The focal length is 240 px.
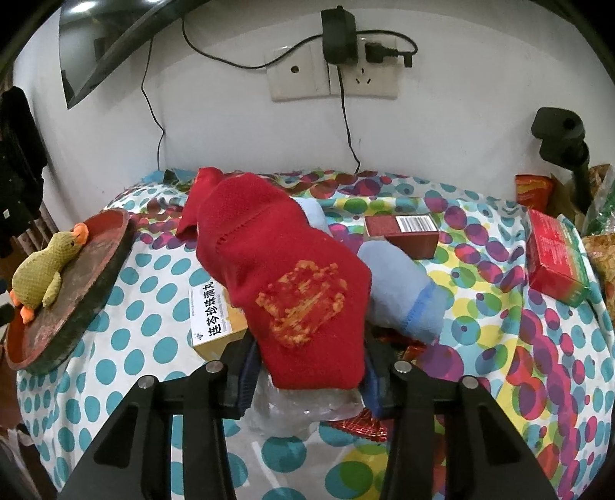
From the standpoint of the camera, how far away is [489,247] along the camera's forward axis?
18.5 cm

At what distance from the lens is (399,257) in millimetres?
138

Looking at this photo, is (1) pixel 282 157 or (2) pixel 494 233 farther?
(1) pixel 282 157

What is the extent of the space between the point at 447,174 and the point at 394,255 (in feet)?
0.72

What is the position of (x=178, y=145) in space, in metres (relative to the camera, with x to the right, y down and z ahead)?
(-0.249, -0.225, 0.371)

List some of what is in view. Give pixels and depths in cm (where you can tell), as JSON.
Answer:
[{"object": "duck", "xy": [40, 271]}, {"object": "yellow-white medicine box", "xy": [217, 319], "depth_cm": 13.4}, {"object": "light blue sock", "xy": [403, 292], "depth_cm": 12.3}, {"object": "dark red box", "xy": [403, 232], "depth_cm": 17.3}, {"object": "red-green box", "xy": [555, 257]}]

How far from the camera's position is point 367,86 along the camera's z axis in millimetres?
223

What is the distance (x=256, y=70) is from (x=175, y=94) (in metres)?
0.17

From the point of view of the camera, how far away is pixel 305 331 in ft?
0.28

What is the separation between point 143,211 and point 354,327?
1.319ft

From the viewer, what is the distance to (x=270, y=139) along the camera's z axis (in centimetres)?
32.0

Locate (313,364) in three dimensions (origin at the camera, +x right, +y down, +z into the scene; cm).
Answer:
(0.2, 3.8, 8.1)

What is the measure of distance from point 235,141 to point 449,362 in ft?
1.30

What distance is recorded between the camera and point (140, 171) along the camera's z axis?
0.45m

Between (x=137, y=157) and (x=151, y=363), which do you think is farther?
(x=137, y=157)

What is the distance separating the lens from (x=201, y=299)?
0.481 feet

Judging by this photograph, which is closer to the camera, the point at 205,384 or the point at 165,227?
the point at 205,384

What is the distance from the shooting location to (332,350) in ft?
0.27
